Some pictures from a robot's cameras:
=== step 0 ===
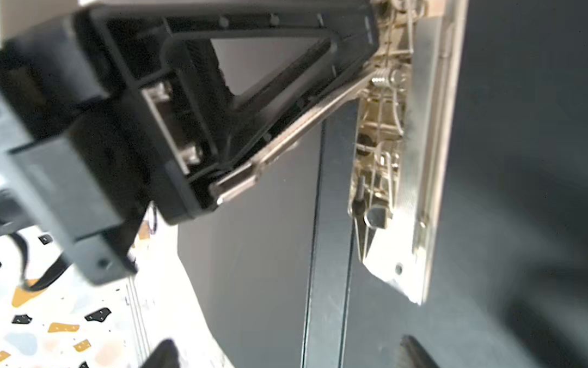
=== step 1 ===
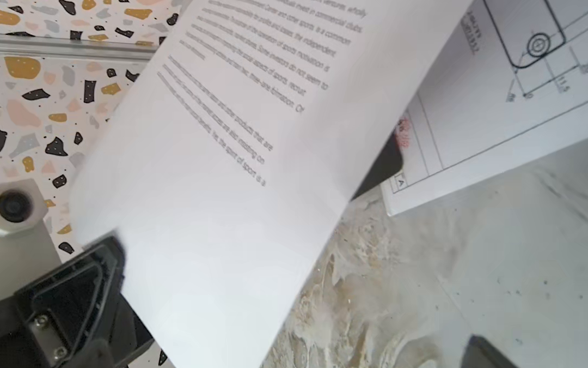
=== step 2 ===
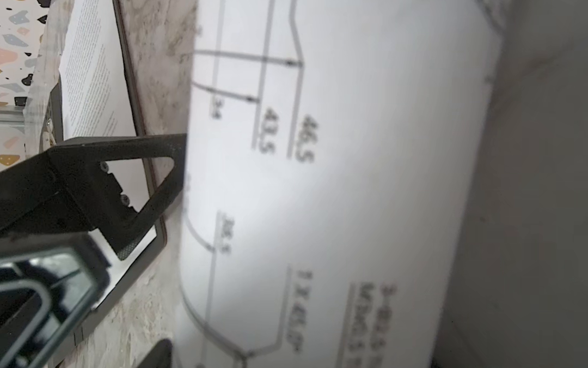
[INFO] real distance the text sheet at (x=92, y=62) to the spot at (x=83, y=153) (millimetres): 199
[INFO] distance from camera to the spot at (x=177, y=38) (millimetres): 197
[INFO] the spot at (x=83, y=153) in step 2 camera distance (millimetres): 178
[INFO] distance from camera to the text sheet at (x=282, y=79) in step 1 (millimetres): 160
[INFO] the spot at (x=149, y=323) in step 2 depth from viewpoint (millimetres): 243
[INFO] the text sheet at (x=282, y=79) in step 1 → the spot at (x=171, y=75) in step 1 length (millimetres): 85
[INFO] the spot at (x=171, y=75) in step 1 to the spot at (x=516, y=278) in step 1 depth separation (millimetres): 59
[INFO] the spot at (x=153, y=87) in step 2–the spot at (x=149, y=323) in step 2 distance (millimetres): 142
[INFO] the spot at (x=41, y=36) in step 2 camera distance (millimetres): 630
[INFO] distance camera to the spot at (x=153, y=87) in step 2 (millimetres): 229
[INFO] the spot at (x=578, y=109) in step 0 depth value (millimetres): 82
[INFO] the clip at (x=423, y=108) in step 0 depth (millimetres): 112
